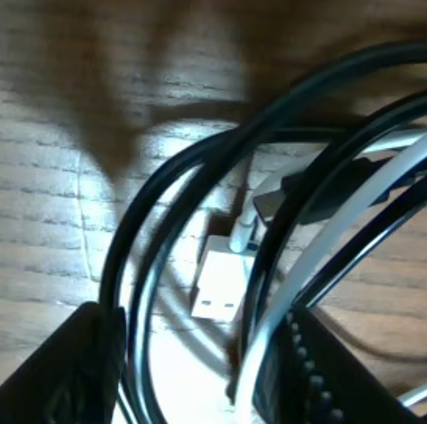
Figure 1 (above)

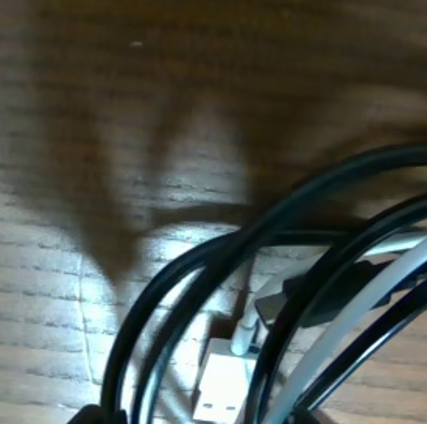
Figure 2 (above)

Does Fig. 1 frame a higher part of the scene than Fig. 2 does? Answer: no
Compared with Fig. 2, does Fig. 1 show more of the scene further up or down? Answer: down
